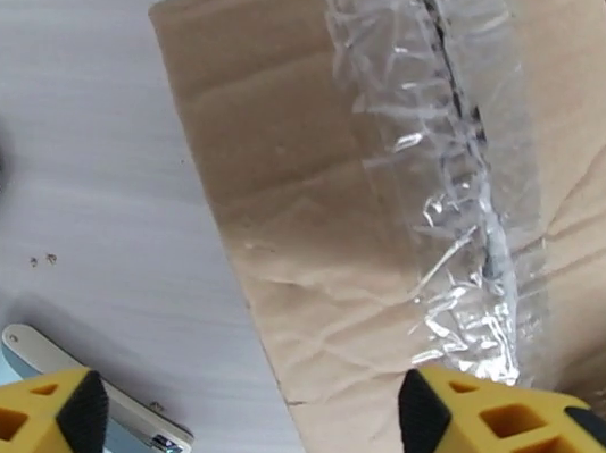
the box at (310, 178) from gripper fingertips (cm): 5.2
